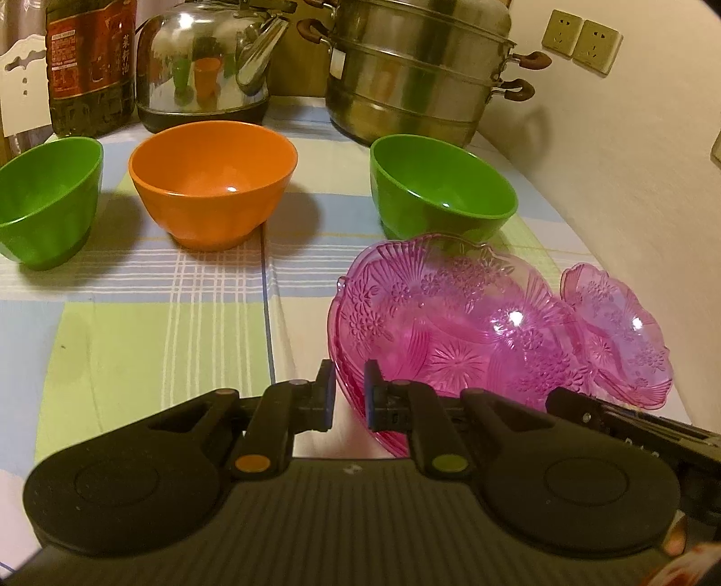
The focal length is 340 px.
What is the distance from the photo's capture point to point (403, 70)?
0.371 m

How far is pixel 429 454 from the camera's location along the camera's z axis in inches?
2.47

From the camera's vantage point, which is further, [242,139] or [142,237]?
[242,139]

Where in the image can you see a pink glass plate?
(451, 325)

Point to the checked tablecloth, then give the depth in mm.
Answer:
[135,338], 205 mm

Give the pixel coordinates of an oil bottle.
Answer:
(90, 68)

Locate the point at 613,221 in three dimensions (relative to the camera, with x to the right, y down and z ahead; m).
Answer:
(0.389, -0.095, 0.380)

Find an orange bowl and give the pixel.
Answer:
[212, 189]

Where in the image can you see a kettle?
(203, 68)

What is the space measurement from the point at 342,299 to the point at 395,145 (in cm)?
20.5

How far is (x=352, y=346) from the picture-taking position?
0.624 ft

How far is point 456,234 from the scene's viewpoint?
0.858 feet

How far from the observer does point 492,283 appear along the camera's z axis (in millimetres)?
241

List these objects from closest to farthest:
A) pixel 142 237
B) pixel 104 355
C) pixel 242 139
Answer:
pixel 104 355 < pixel 142 237 < pixel 242 139

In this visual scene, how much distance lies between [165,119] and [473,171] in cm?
41.7

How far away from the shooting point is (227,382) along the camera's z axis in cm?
20.4

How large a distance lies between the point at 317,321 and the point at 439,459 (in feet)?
0.639

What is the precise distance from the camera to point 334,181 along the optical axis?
0.384 meters

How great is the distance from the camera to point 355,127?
451 mm

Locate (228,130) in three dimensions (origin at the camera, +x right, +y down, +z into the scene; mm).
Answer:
(-126, -158, 302)

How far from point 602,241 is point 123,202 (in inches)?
25.11

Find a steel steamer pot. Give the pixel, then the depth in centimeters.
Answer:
[415, 72], 37.0 centimeters

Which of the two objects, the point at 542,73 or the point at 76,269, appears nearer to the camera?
the point at 76,269
